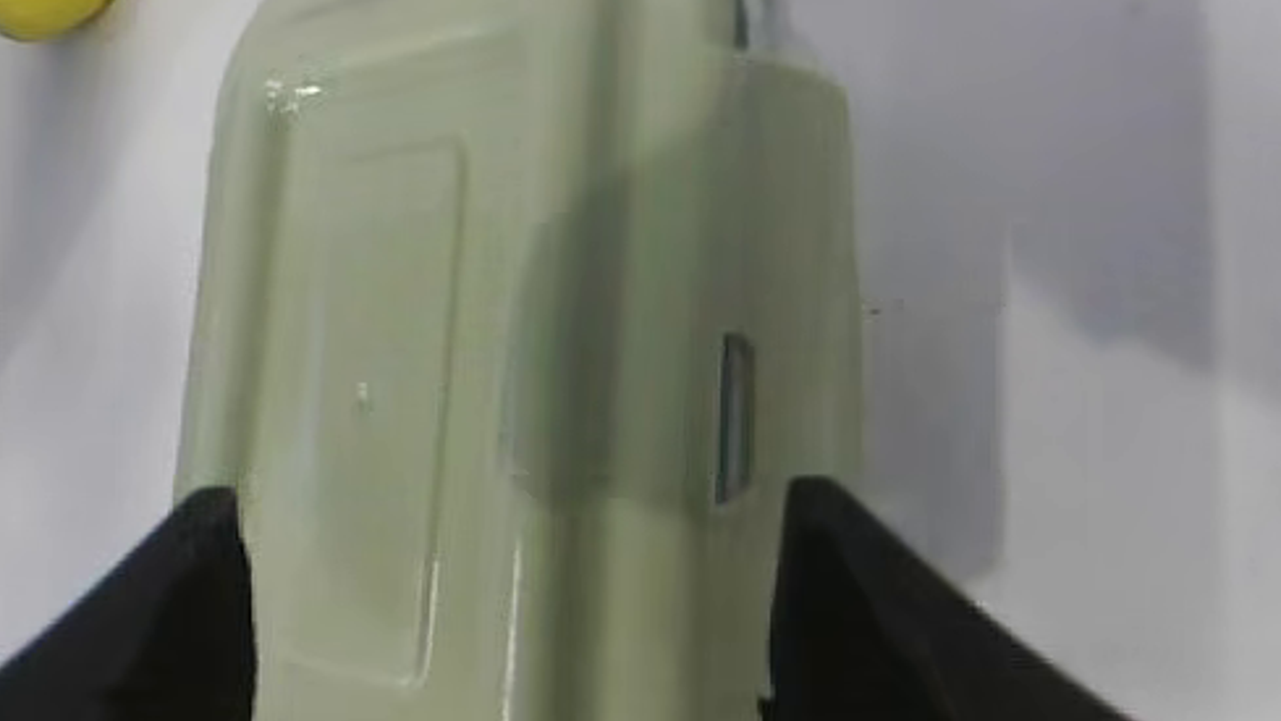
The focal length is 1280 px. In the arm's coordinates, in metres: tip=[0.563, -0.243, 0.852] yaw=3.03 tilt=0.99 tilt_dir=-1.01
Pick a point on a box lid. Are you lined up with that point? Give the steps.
Box lid: pixel (509, 481)
Where the gripper would land, going straight down: (648, 581)
Gap right in the image ≈ -0.016 m
Gap up in the image ≈ 0.012 m
Image right, in the arm's axes = (cos(yaw), sin(yaw)) = (cos(3.03), sin(3.03)) = (-0.994, 0.111)
Image up, in the arm's axes = (-sin(yaw), cos(yaw)) = (-0.111, -0.994)
Move = gap right × image right + gap up × image up = -0.016 × (-0.994, 0.111) + 0.012 × (-0.111, -0.994) = (0.015, -0.014) m
Goal = tip + move = (0.563, -0.243) + (0.015, -0.014) = (0.578, -0.257) m
Distance to move = √(0.015² + (-0.014)²) = 0.021 m
Lined up (within 0.02 m)? 0.021 ≥ 0.02, so no
